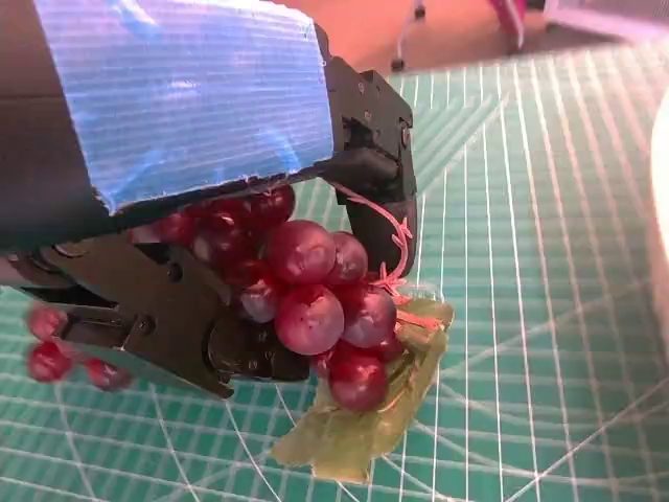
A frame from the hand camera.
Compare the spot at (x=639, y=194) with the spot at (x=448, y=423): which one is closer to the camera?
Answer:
The spot at (x=448, y=423)
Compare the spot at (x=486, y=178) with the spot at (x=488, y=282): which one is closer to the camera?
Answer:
The spot at (x=488, y=282)
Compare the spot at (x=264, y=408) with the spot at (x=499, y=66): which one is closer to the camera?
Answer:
The spot at (x=264, y=408)
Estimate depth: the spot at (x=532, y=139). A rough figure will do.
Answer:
22 centimetres
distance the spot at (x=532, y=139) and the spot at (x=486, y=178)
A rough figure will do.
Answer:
4 centimetres
